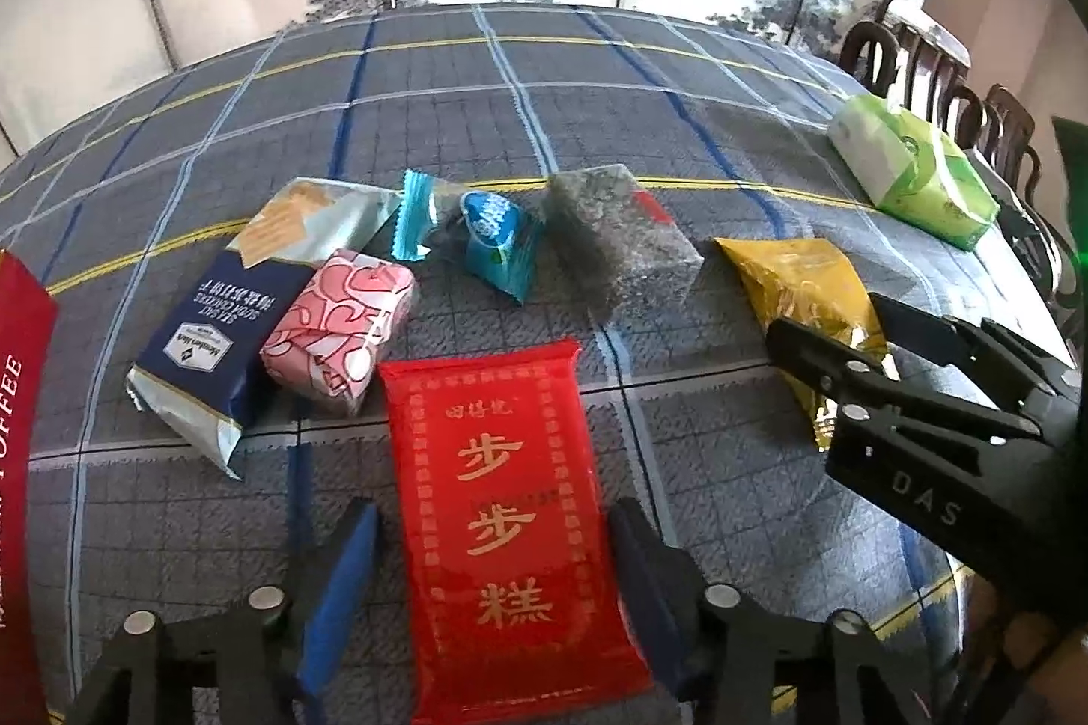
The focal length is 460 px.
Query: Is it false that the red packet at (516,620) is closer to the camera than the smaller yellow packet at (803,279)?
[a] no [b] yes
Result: a
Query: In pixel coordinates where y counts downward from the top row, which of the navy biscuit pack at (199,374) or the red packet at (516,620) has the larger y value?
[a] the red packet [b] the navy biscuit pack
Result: a
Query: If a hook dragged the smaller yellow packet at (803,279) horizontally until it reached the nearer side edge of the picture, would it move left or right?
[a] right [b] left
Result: a
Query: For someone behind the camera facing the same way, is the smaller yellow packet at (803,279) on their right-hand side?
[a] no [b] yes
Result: b
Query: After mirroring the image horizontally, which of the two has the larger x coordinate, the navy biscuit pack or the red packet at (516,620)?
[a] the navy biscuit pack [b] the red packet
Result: a
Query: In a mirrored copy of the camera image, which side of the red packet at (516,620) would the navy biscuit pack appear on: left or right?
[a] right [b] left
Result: a
